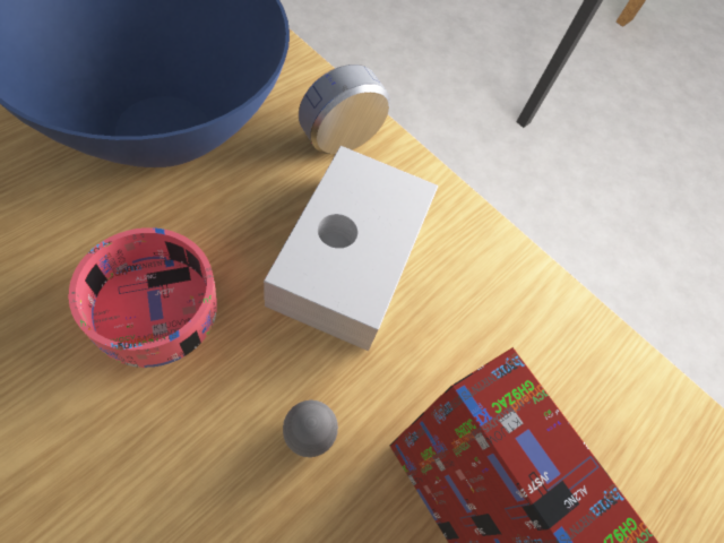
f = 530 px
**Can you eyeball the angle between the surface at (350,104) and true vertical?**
0°

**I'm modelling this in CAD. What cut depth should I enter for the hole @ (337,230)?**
3.1 centimeters

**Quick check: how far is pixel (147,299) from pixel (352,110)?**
24.1 centimeters

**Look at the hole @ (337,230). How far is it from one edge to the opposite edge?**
3.3 centimeters

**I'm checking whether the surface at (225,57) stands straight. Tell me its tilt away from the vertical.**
36°

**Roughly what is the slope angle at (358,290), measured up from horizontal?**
0°

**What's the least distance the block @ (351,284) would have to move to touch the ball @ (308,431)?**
6.0 centimeters

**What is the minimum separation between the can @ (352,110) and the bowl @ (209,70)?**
3.5 centimeters

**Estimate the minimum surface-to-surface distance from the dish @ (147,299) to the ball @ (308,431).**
9.1 centimeters

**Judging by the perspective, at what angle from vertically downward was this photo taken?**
29°

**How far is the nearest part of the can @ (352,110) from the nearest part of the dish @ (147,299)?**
15.0 centimeters

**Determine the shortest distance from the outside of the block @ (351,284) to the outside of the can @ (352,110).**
2.1 centimeters

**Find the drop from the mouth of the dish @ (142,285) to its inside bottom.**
4.0 centimeters

